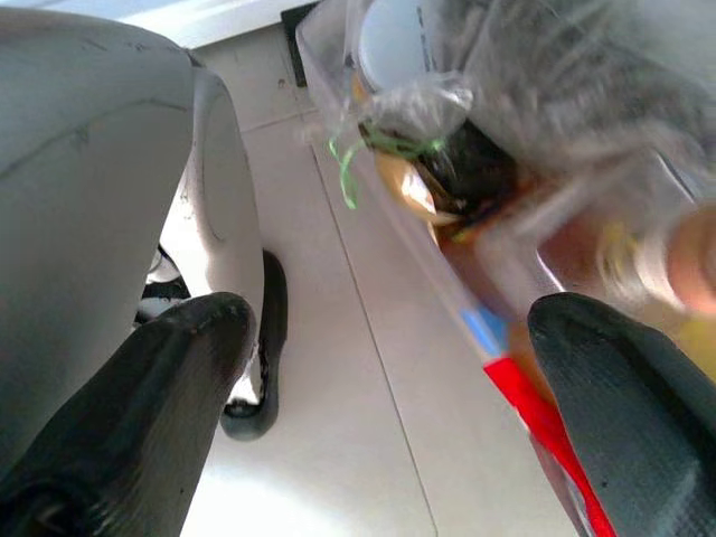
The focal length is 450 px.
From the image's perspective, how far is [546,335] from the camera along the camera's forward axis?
0.305 ft

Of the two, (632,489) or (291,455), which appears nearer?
(632,489)

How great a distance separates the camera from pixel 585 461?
0.082m

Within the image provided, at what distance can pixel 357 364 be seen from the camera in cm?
54.0

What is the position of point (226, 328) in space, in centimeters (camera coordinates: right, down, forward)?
(-2.6, 1.3, 8.9)

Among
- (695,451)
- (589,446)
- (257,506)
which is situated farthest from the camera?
(257,506)

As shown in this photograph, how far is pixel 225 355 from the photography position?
0.292 ft

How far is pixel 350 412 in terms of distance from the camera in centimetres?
53.3

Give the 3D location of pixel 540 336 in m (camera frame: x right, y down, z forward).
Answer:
(0.039, 0.015, 0.095)

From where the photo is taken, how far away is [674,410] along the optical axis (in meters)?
0.061

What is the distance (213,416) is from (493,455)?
513mm

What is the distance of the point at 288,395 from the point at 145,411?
49.3cm

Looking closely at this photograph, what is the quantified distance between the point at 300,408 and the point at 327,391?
0.123ft

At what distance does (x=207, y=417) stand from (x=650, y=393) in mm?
72

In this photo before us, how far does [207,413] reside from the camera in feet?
0.266

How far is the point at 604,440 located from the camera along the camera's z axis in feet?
0.249

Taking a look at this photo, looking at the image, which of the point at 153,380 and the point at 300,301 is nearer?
the point at 153,380

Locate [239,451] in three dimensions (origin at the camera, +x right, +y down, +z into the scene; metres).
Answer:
(-0.138, 0.218, 0.527)

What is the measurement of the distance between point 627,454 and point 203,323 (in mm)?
72

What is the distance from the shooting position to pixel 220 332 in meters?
0.085

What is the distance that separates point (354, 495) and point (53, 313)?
516mm

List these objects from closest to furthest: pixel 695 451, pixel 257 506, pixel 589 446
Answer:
1. pixel 695 451
2. pixel 589 446
3. pixel 257 506

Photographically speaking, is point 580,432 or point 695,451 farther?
point 580,432
